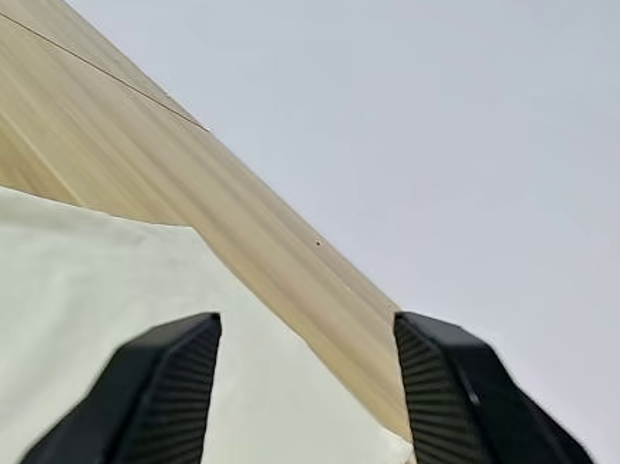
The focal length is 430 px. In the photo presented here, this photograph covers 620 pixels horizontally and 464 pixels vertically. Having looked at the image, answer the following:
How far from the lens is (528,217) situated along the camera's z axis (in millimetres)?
597

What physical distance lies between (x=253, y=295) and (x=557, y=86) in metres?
0.47

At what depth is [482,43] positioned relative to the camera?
0.63 m

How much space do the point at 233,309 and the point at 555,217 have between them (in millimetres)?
449

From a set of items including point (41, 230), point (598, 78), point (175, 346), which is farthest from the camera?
point (598, 78)

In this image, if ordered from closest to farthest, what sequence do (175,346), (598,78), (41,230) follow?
(175,346) < (41,230) < (598,78)

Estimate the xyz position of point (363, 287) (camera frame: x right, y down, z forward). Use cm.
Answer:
(8.2, 8.5, 66.3)

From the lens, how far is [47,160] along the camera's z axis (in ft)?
1.11

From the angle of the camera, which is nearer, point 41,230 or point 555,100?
point 41,230

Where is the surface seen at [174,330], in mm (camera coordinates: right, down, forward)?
(-26, 19, 78)

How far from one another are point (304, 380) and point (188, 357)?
0.28 meters

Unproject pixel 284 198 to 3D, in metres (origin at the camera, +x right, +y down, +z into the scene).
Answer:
(-0.042, -0.054, 0.715)

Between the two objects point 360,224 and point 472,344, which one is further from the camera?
point 360,224

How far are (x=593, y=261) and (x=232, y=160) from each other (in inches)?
21.10

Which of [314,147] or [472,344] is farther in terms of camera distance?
[314,147]

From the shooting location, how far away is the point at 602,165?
0.57 m

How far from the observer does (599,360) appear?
1.824 feet

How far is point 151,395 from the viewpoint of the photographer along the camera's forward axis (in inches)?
2.34

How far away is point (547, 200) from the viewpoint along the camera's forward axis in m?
0.59

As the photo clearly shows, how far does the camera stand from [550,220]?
1.931 feet

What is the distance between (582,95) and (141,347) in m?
0.66

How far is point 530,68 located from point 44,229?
0.60 m

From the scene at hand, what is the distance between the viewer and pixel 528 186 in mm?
600
